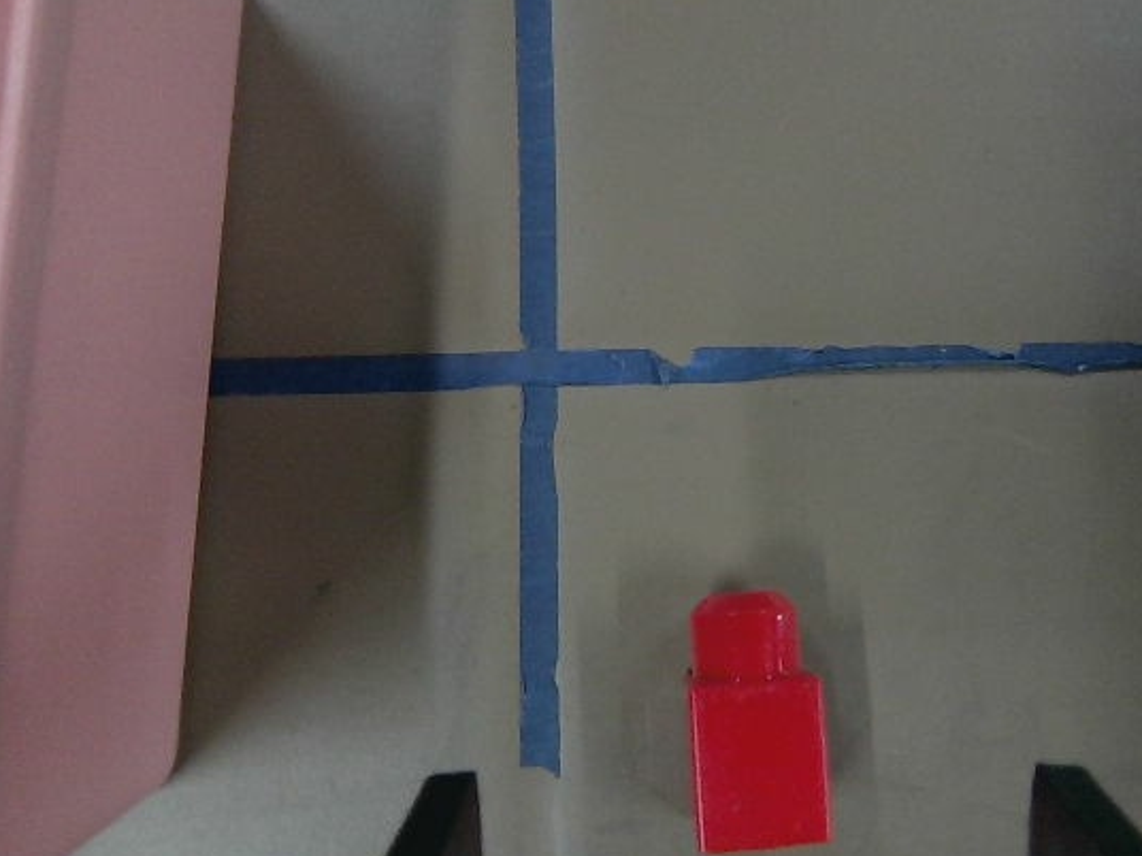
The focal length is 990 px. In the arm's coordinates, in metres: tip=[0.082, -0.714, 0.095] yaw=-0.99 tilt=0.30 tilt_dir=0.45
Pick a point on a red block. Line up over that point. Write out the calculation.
Red block: pixel (761, 763)
Spot straight below the gripper: (719, 748)
Gap right in the image ≈ 0.009 m
Gap up in the image ≈ -0.004 m
Image right, in the arm's axes = (cos(yaw), sin(yaw)) = (cos(-0.99), sin(-0.99)) = (0.549, -0.836)
Image up, in the arm's axes = (-sin(yaw), cos(yaw)) = (0.836, 0.549)
Move = gap right · image right + gap up · image up = 0.009 · (0.549, -0.836) + (-0.004) · (0.836, 0.549) = (0.002, -0.010) m
New position = tip + move = (0.082, -0.714) + (0.002, -0.010) = (0.084, -0.724) m
Distance to move = √(0.002² + (-0.010)²) = 0.010 m
Already lined up (within 0.02 m)? 0.010 < 0.02, so yes
